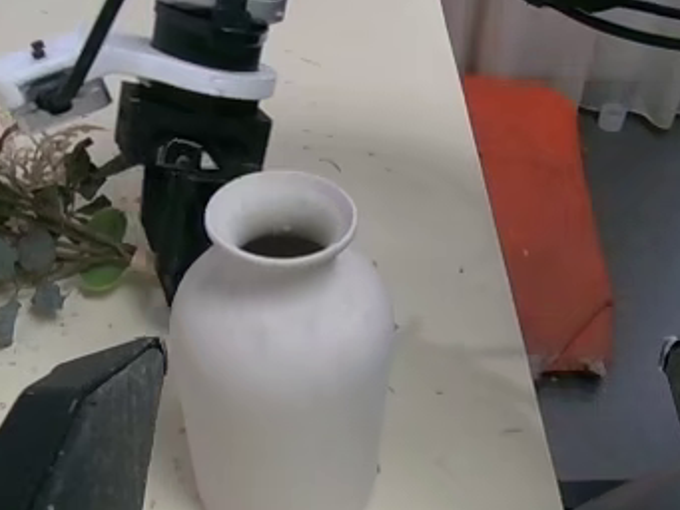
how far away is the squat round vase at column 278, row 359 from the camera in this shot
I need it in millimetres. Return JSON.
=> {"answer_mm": 233}
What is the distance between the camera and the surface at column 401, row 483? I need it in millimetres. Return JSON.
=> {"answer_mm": 321}
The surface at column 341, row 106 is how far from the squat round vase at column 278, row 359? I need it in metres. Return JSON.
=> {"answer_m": 0.354}
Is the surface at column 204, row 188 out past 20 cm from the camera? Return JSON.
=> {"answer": true}
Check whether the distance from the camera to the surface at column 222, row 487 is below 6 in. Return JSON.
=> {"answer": false}
